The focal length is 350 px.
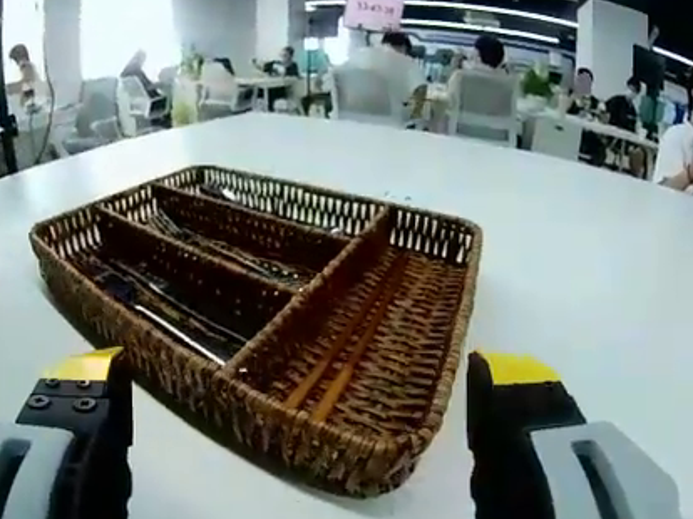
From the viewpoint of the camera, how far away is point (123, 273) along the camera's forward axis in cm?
27.3

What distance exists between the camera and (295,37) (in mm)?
4809

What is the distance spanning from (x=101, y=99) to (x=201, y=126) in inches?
103.10

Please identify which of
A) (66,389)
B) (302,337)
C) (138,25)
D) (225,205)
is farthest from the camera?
(138,25)

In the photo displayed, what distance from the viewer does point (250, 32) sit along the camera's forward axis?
4.995 meters

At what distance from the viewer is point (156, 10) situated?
11.399ft

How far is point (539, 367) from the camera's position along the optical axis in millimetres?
96

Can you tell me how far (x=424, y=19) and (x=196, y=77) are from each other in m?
3.589

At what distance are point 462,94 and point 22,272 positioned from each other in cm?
233.5

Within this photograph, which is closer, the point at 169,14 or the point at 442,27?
the point at 169,14

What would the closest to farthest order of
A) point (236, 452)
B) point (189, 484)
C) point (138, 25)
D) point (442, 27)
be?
point (189, 484) < point (236, 452) < point (138, 25) < point (442, 27)

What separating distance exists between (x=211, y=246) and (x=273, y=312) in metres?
0.136

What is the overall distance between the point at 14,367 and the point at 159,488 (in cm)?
14.8

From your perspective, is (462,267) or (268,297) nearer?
(268,297)

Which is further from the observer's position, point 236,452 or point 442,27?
point 442,27

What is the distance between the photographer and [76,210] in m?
0.273

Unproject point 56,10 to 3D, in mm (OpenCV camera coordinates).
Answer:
(-3245, -2743, 2231)

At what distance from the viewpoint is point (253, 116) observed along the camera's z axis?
1119 millimetres

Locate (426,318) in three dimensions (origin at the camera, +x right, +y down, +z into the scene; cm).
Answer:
(6.3, 4.7, 27.3)

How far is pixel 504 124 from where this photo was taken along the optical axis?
6.664ft

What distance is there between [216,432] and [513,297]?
27.3 cm

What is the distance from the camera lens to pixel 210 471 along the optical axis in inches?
6.03

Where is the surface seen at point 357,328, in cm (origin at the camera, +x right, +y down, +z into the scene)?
(0.9, 5.1, 25.6)
